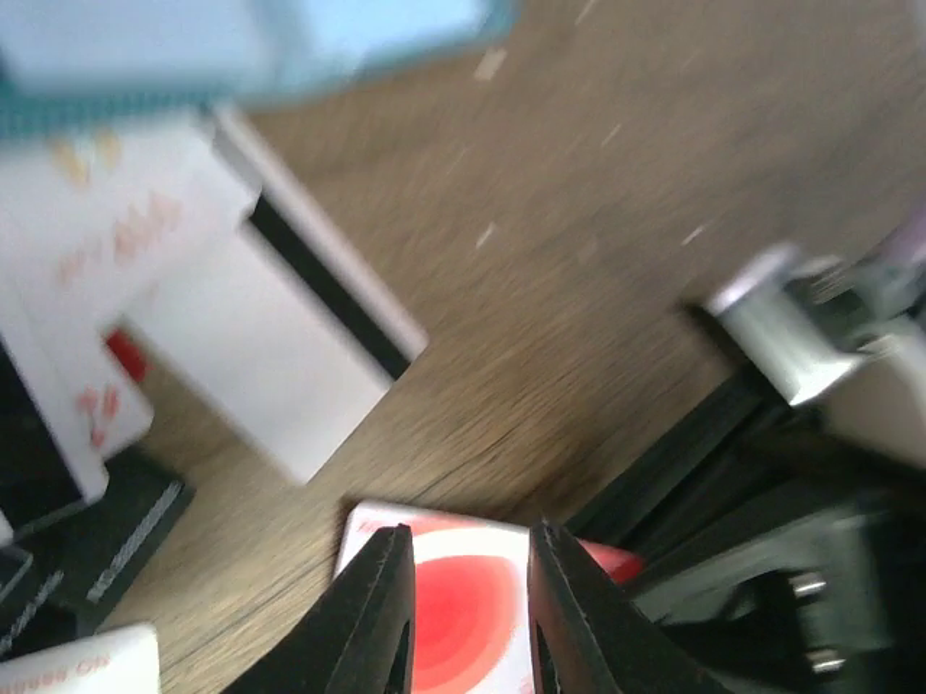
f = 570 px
claw alignment to the pale VIP card at 113,661 (cm; positive means right and down) = (-8, 4)
tool tip to the pale VIP card at 113,661 along axis (cm) = 1
